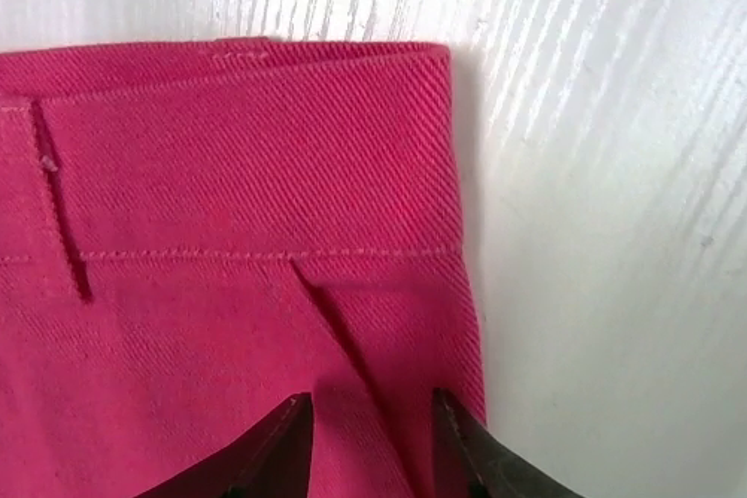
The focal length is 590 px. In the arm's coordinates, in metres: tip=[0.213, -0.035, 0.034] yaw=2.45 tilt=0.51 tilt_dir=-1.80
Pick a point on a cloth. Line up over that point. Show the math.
Cloth: at (372, 410)
Spot straight below the gripper: (382, 386)
Gap right in the picture ~ -0.002 m
Gap up in the picture ~ -0.007 m
Picture right, in the arm's axes = (cos(yaw), sin(yaw)) = (cos(2.45), sin(2.45)) = (-0.770, 0.638)
Picture up, in the arm's axes = (-sin(yaw), cos(yaw)) = (-0.638, -0.770)
Move = gap right * picture right + gap up * picture up = -0.002 * (-0.770, 0.638) + (-0.007) * (-0.638, -0.770) = (0.006, 0.004) m
New position = tip + move = (0.213, -0.035) + (0.006, 0.004) = (0.219, -0.031) m
Length of the move = sqrt(0.006**2 + 0.004**2) = 0.007 m
Lined up to begin with (within 0.02 m)? 0.007 < 0.02, so yes
